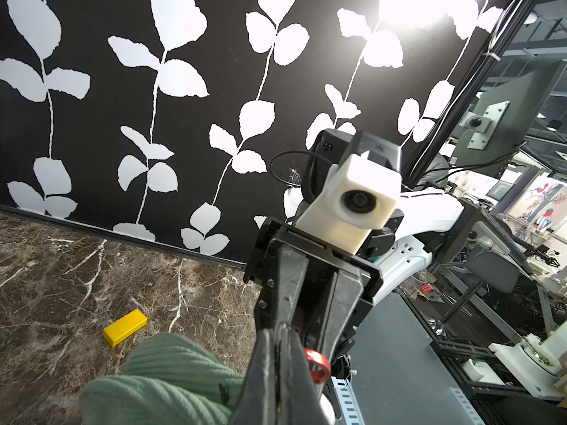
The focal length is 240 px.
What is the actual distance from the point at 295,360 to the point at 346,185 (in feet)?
0.26

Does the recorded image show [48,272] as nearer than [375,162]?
No

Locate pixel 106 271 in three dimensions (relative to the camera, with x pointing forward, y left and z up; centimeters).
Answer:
(47.9, 36.0, -11.2)

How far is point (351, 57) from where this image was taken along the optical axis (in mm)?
547

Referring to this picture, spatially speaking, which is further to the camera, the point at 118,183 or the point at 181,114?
the point at 118,183

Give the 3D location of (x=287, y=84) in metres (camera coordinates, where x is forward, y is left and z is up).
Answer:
(0.549, -0.008, 0.281)

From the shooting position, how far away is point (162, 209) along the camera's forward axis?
2.070 feet

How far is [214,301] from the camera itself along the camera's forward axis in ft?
1.76

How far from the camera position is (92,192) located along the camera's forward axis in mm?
579

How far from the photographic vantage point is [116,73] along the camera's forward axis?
0.48 m

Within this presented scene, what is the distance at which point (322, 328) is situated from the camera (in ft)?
0.44

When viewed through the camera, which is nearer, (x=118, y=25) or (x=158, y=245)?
(x=118, y=25)

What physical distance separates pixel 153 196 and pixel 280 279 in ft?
1.91

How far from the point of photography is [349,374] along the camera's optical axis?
52.8 cm

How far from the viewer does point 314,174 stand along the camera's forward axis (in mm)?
223

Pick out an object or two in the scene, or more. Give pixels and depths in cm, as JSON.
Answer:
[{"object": "yellow block", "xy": [124, 328], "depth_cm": 39.7}]

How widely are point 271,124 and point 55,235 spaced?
20.68 inches

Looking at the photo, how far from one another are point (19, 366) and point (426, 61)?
92.6cm
